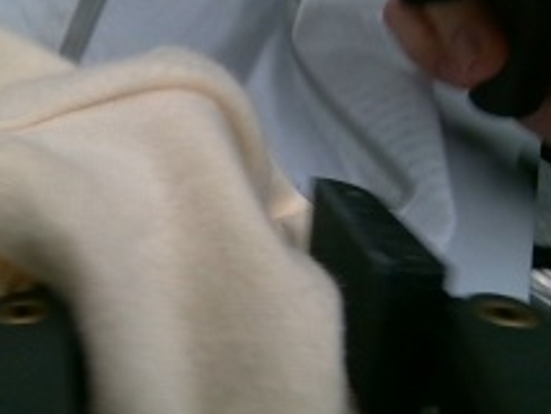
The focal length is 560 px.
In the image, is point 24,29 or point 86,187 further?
point 24,29

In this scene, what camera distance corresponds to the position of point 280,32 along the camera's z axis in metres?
0.234

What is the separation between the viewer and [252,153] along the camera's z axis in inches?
3.95

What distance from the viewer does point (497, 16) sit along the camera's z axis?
18.9 cm

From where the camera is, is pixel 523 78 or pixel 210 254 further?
pixel 523 78

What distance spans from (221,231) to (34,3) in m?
0.144

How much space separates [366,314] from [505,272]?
0.484 ft

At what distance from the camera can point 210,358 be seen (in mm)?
76

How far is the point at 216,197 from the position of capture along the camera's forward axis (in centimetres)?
8.7

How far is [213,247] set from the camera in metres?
0.083

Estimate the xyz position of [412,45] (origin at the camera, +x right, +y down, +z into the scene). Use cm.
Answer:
(4.6, -5.6, 20.8)

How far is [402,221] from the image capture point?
0.308 ft

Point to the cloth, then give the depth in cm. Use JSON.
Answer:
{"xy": [140, 226], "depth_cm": 8.1}

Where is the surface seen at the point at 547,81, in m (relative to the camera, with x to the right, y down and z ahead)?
(0.085, -0.040, 0.198)

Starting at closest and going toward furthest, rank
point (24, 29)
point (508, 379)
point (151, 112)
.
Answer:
point (508, 379)
point (151, 112)
point (24, 29)

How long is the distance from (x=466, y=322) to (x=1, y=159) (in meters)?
0.068

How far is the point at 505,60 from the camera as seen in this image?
7.66 inches

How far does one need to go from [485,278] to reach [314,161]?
0.070m
